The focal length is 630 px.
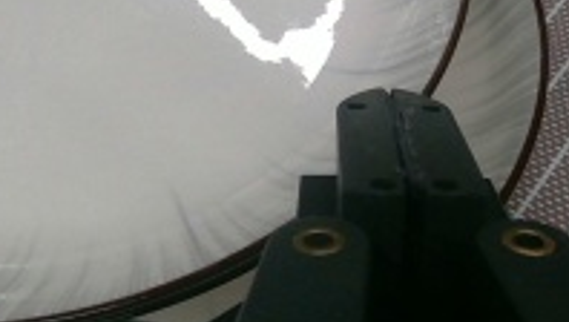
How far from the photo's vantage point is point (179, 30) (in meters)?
0.18

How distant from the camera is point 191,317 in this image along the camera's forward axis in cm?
12.2

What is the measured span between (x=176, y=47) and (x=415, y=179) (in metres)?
0.11

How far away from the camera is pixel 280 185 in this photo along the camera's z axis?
0.15 meters

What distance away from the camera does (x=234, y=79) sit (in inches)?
6.66

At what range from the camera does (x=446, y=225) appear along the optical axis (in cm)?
7.7

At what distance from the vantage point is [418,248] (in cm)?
7.9

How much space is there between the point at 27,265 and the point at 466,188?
0.10m

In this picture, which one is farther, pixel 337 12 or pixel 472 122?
pixel 337 12

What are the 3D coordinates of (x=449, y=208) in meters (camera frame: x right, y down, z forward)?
(0.021, 0.006, 0.076)

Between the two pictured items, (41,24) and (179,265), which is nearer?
(179,265)

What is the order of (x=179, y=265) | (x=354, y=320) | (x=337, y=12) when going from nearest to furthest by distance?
(x=354, y=320)
(x=179, y=265)
(x=337, y=12)

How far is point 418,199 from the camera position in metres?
0.08

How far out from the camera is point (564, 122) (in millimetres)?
157

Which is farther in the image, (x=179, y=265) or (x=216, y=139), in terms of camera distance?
(x=216, y=139)

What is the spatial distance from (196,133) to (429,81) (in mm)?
61

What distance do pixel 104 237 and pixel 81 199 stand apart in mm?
14

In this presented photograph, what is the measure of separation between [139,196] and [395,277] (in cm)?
8.5

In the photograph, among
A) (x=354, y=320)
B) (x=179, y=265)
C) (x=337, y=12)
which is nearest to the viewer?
(x=354, y=320)

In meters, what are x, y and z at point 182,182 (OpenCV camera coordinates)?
(-0.024, 0.005, 0.153)

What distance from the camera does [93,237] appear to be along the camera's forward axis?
0.14 m

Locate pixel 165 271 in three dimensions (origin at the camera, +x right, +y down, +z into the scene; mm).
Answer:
(-24, 23, 132)

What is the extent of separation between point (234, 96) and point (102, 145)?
1.39 inches
